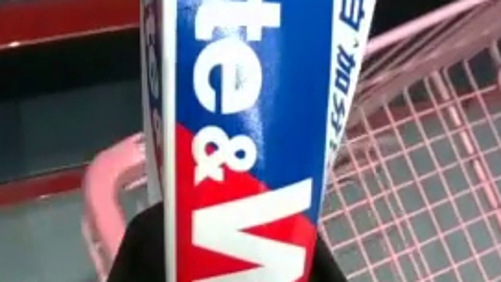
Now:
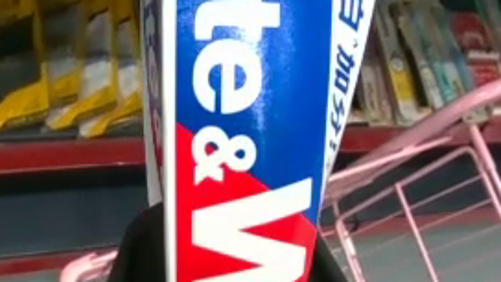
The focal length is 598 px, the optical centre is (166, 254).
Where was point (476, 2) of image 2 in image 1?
out of view
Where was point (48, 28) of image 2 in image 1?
out of view
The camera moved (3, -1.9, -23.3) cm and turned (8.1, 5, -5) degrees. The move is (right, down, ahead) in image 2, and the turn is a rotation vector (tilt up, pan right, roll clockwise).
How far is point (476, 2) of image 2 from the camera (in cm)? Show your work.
Same point in image 1: out of view, so can't triangulate
Depth ≈ 110.5 cm
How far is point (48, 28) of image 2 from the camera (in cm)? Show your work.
Same point in image 1: out of view, so can't triangulate
Depth ≈ 77.3 cm
